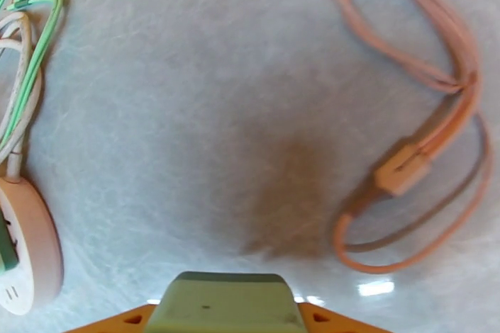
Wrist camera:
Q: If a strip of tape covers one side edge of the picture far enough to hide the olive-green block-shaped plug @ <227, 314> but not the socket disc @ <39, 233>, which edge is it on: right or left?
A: right
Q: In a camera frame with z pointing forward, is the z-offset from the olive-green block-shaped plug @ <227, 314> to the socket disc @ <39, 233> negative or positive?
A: positive
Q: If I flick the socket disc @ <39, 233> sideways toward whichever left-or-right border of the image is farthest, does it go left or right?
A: right
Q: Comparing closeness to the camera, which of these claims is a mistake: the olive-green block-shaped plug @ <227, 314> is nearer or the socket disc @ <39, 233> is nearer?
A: the socket disc is nearer
